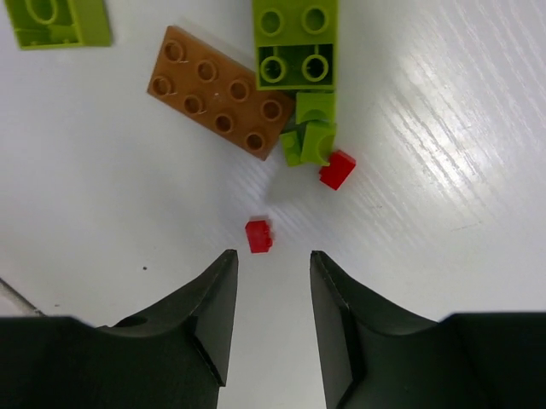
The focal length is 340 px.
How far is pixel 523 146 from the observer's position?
0.462ft

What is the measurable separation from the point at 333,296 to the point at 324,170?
0.078 metres

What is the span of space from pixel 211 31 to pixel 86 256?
161mm

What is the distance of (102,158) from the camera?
0.599ft

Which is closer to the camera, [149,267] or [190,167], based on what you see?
[190,167]

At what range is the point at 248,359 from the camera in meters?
0.227

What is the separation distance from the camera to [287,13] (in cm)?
12.1

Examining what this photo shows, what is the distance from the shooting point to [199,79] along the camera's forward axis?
14.3 cm

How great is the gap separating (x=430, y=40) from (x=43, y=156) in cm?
20.6

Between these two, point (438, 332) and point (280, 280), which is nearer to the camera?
point (438, 332)

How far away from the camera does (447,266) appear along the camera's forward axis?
0.171 m

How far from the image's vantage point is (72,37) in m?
0.142

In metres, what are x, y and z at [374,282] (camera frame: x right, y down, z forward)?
(0.052, 0.040, 0.183)

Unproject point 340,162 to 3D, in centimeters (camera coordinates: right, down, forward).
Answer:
(2.8, -2.1, 15.2)

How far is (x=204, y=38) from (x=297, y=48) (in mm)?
47

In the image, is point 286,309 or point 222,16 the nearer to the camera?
point 222,16

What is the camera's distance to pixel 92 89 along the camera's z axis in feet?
0.547
